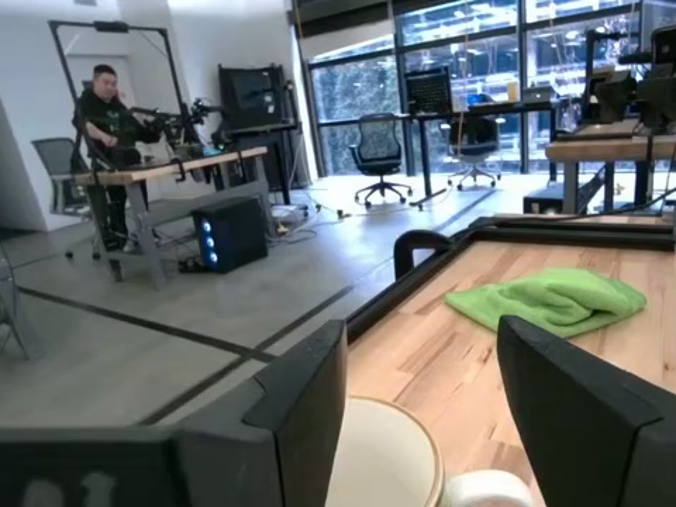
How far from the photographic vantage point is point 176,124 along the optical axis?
11.841ft

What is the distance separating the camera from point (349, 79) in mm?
5504

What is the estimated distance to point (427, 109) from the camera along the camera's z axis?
13.919 feet

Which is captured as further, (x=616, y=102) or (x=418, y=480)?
(x=616, y=102)

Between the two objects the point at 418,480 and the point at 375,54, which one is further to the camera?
the point at 375,54

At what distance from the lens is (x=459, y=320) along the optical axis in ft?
1.72

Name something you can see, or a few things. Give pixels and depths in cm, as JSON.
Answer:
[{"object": "white mug", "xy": [380, 451], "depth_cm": 18.9}]

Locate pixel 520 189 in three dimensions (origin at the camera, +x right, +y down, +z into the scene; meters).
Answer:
(1.816, -0.637, 4.399)

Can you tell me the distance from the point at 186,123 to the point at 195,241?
37.49 inches

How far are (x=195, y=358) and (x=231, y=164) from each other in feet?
7.01

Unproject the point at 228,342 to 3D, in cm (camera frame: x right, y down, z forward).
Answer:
(-56.8, 47.2, 245.4)

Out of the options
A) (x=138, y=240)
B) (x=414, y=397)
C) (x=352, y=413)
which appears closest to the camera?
(x=352, y=413)

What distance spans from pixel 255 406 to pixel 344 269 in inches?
125.26

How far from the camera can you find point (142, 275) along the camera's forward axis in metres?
3.81

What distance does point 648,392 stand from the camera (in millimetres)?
64

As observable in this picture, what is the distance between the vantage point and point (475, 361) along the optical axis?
43.9 cm

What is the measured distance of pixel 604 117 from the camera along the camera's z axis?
51.9cm

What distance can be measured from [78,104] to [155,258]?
1.17 metres
